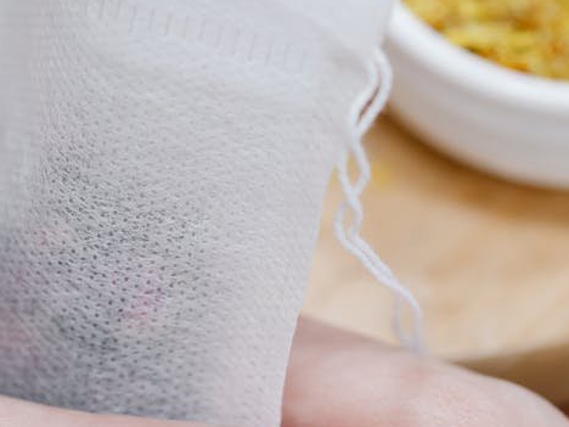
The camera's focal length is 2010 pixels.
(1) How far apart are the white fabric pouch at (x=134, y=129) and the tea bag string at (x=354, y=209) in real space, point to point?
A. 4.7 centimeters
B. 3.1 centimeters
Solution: B. 3.1 centimeters
